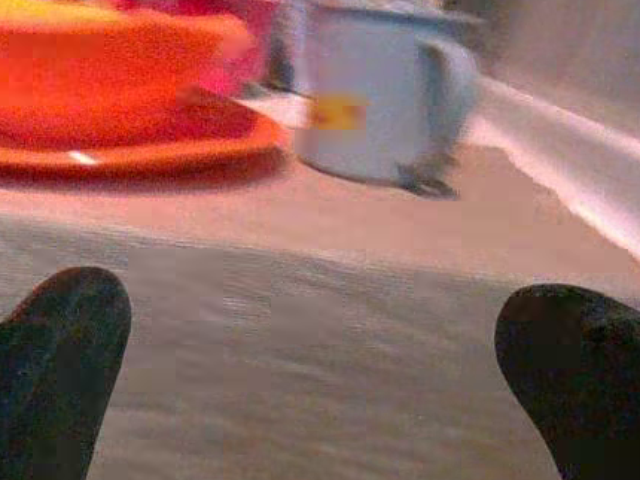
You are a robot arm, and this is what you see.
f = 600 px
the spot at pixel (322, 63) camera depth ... 29.0 cm
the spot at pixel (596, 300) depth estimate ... 8.8 cm
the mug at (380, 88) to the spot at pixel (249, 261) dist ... 11.8 cm
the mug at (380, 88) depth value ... 27.7 cm
